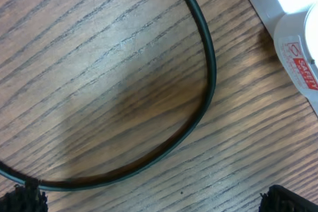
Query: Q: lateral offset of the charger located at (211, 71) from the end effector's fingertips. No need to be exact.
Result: 3 cm to the right
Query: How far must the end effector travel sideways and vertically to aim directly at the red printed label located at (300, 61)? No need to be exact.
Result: 6 cm to the right, then 5 cm up
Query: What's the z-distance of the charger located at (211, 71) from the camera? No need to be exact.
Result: 13 cm
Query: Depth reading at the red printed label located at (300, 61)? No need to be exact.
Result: 10 cm
